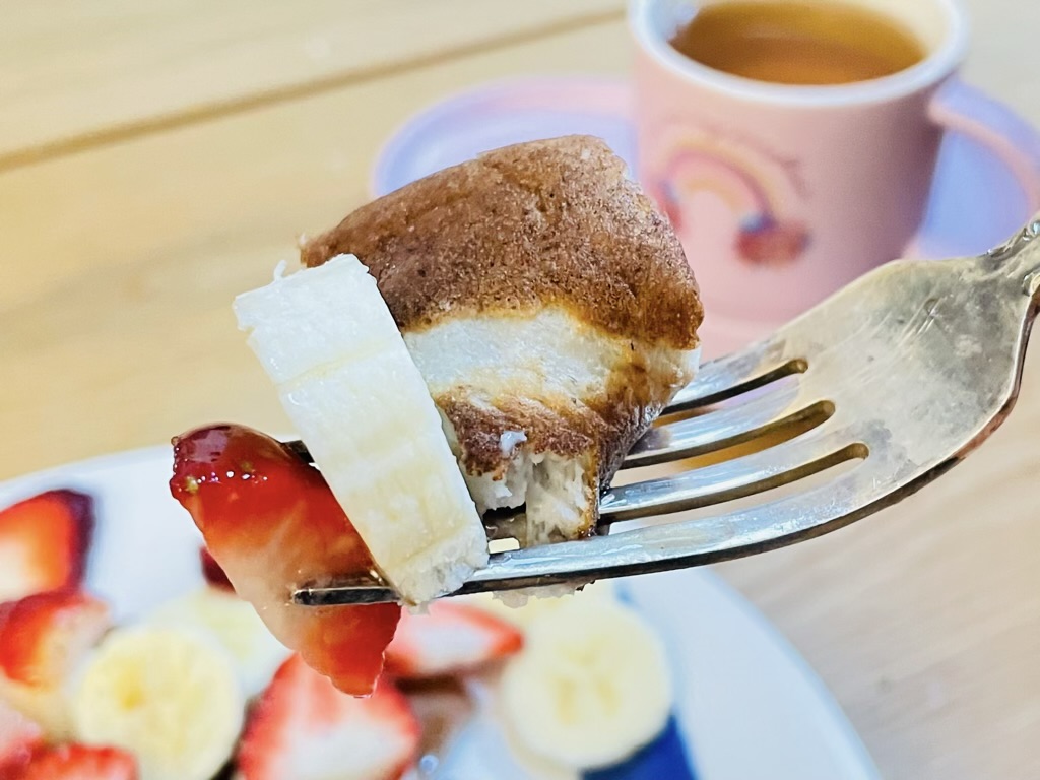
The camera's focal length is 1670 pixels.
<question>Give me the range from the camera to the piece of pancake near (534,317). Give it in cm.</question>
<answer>approximately 13.9 centimeters</answer>
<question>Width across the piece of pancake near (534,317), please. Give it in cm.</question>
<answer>approximately 3.2 centimeters</answer>
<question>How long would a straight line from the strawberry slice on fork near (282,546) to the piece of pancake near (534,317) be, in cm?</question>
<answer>approximately 2.8 centimeters</answer>
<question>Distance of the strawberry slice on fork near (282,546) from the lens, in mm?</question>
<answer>approximately 136 millimeters</answer>
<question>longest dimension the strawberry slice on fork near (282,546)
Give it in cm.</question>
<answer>approximately 2.5 centimeters</answer>
